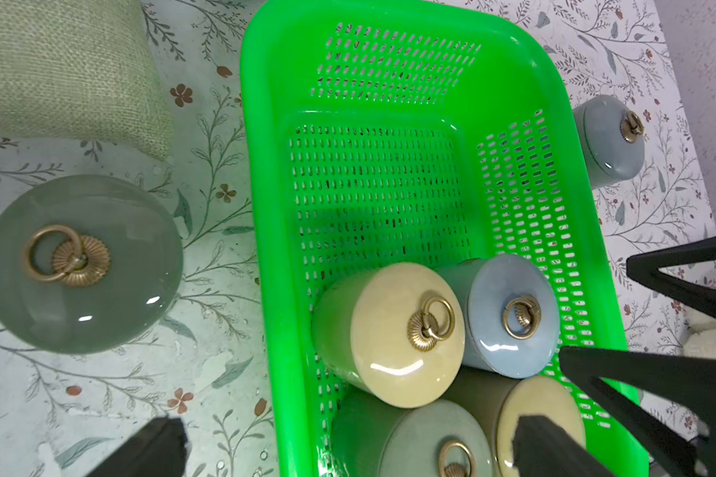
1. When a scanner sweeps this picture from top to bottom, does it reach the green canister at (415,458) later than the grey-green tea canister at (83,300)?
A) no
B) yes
B)
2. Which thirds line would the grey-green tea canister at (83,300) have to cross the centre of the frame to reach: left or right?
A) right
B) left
A)
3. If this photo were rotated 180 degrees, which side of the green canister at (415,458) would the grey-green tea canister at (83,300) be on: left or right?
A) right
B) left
A)
